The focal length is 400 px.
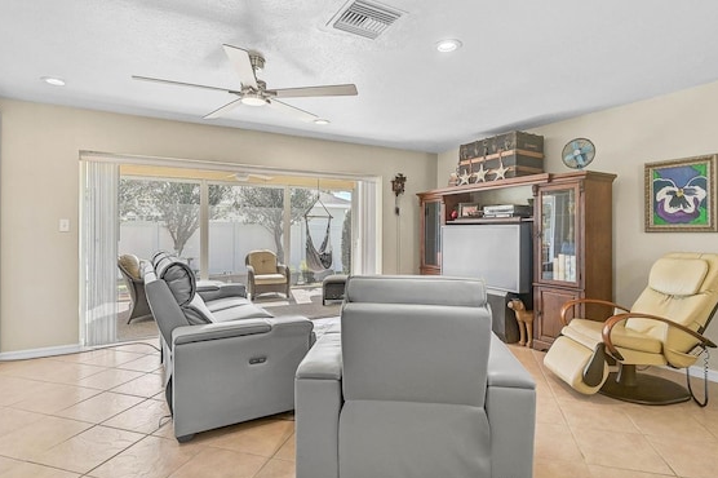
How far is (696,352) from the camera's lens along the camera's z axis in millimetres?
3069

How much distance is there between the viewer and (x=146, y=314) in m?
5.10

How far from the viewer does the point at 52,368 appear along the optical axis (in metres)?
3.44

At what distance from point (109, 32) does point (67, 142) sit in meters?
1.97

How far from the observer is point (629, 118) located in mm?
3593

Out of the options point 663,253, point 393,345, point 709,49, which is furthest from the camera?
point 663,253

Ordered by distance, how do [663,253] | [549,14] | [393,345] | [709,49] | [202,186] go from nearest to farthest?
[393,345] → [549,14] → [709,49] → [663,253] → [202,186]

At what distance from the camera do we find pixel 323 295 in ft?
19.5

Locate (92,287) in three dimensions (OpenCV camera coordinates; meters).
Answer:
(-2.62, 0.47, 4.02)

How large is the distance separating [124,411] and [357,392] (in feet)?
6.08

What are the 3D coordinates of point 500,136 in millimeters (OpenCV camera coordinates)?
(1539, -1118, 4364)

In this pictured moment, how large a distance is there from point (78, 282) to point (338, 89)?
10.6 ft

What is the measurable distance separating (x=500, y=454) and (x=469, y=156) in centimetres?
374

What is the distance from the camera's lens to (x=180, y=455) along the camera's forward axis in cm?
211

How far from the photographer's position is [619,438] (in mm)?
2259

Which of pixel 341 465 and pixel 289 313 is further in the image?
pixel 289 313

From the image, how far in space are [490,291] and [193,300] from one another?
312cm

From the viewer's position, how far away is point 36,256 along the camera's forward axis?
3.76 metres

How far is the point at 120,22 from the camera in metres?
2.27

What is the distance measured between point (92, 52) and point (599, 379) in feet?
13.2

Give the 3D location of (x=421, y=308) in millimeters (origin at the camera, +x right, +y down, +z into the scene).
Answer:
(243, 266, 1565)

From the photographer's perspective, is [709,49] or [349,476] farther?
[709,49]

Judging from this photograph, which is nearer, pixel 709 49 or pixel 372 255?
pixel 709 49
